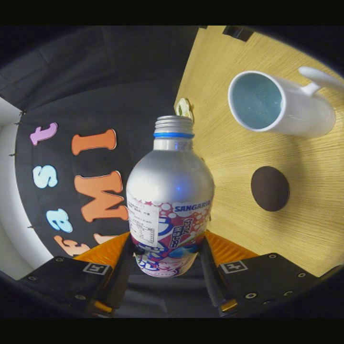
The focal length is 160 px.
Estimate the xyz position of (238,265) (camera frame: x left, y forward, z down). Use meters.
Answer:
(-0.040, 0.069, 0.061)

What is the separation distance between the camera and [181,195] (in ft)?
0.304

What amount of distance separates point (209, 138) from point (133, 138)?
0.473m

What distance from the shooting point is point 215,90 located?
0.276 meters

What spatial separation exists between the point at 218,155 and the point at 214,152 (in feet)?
0.074

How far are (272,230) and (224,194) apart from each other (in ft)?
0.579

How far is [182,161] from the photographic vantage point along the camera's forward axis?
0.100 meters

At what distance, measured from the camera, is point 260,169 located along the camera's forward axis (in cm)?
21.0

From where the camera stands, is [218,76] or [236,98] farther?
[218,76]

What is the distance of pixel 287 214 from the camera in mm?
156

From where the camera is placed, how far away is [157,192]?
92 mm

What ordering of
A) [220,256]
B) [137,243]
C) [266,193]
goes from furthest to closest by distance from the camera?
[266,193] → [137,243] → [220,256]

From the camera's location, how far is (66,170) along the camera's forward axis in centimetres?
69.8

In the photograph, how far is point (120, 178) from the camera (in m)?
0.742

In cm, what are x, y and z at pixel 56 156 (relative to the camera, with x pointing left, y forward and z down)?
(62.9, 68.6, -11.0)

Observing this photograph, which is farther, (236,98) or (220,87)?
(220,87)

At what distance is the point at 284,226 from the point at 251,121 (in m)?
0.162
